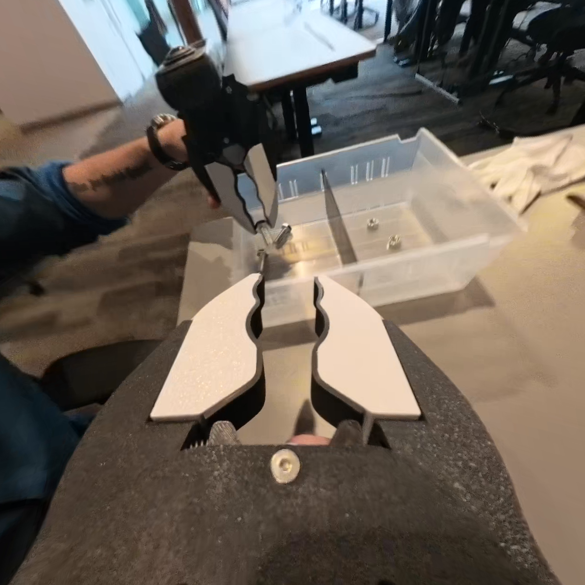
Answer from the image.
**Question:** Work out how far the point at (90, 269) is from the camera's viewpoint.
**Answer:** Approximately 1.81 m

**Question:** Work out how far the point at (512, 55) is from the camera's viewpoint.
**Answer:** Approximately 2.46 m

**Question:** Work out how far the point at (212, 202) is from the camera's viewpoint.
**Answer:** Approximately 0.30 m

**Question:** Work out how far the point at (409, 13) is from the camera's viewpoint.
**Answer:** Approximately 3.10 m

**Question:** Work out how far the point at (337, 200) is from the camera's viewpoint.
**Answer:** Approximately 0.40 m

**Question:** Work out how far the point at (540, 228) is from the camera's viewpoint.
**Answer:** Approximately 0.33 m

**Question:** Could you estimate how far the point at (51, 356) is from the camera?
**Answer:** Approximately 1.41 m

